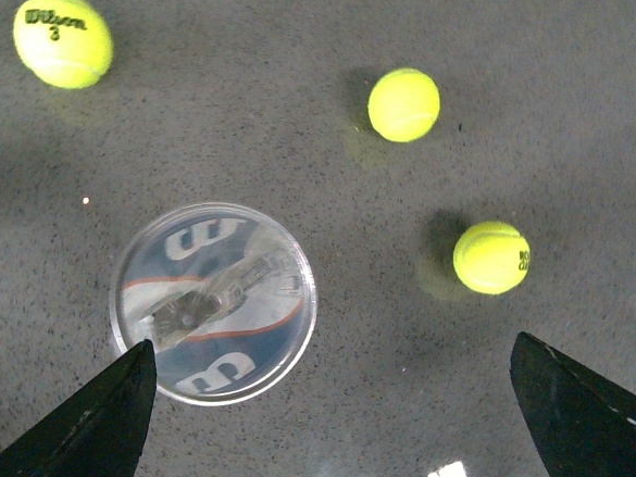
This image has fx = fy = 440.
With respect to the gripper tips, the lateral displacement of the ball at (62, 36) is 6.9 inches to the left.
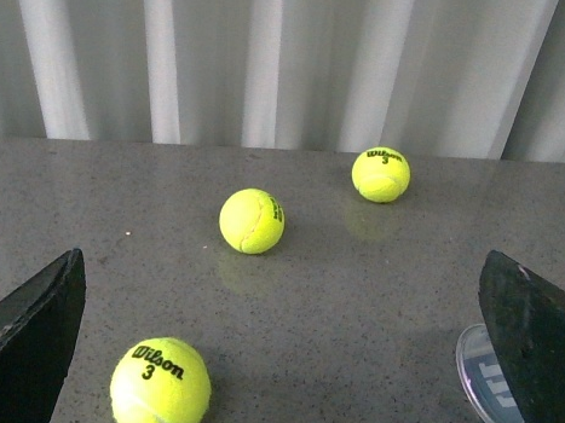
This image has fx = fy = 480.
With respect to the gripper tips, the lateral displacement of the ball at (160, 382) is 2.2 inches to the left.
